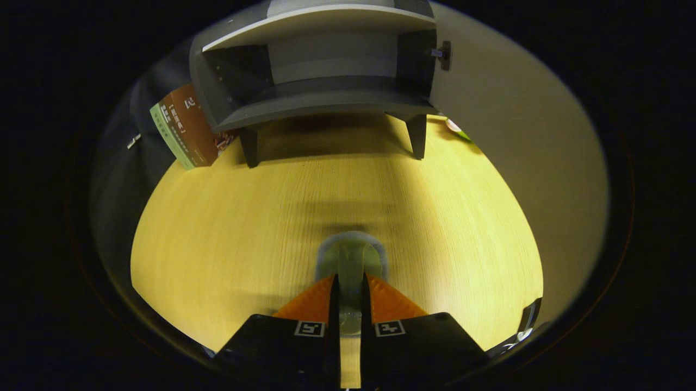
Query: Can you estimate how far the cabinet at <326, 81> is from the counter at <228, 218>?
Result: Roughly 37.2cm.
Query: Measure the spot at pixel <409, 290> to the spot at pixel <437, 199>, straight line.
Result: Roughly 15.6cm.
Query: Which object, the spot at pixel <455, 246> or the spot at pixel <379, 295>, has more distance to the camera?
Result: The spot at pixel <455, 246>.
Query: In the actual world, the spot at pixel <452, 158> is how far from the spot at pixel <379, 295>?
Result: Roughly 32.7cm.
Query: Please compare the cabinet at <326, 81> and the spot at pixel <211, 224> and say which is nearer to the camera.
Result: The spot at pixel <211, 224>.
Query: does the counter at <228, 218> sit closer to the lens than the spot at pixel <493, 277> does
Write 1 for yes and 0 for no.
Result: 0
